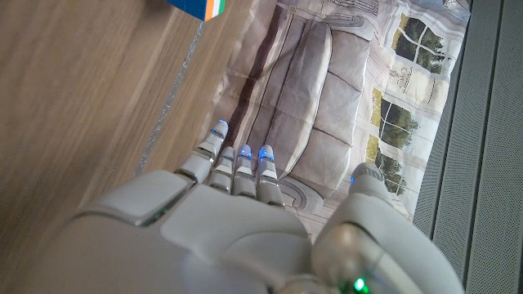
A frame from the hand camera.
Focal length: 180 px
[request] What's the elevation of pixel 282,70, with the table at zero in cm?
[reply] 16.6cm
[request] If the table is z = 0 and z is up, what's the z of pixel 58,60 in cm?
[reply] 0.0cm
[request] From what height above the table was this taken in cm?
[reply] 12.7cm
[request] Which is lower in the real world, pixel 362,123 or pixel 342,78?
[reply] pixel 342,78
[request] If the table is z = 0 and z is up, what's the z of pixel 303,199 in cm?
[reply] 36.8cm
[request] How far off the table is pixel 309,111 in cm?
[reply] 27.8cm
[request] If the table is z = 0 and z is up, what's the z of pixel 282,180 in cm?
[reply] 27.7cm
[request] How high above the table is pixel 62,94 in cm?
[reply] 0.0cm
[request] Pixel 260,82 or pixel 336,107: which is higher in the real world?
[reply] pixel 336,107
